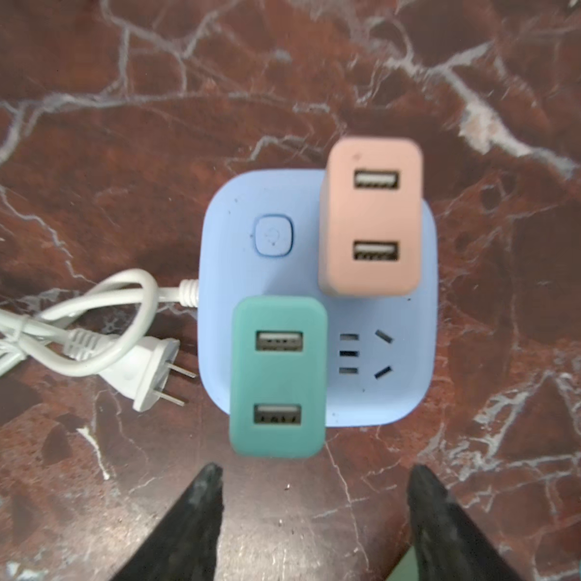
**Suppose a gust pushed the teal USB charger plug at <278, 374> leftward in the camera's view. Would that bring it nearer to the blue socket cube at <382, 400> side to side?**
No.

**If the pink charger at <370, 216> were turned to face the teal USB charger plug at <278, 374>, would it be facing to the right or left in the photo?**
Left.

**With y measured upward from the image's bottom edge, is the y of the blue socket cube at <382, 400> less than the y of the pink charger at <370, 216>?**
Yes.

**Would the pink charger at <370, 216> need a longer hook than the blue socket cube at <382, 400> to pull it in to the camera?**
No.

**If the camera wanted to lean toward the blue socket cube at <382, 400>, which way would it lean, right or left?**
Right.

